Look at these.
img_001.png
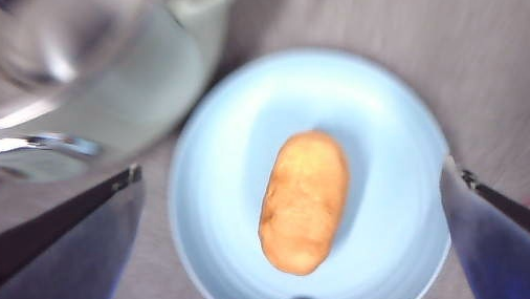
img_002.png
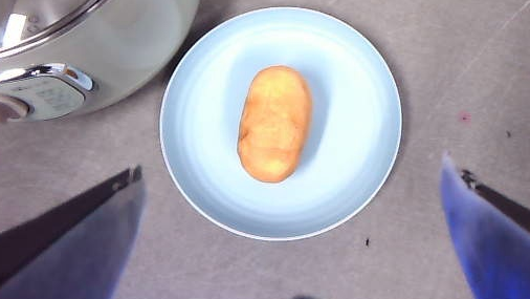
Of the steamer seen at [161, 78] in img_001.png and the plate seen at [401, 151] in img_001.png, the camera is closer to the steamer.
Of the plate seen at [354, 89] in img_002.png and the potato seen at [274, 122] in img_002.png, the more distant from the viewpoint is the plate.
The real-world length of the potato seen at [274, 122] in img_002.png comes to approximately 9.0 centimetres.
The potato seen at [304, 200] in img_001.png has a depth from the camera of 29.8 centimetres.
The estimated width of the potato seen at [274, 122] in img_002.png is 5.4 centimetres.
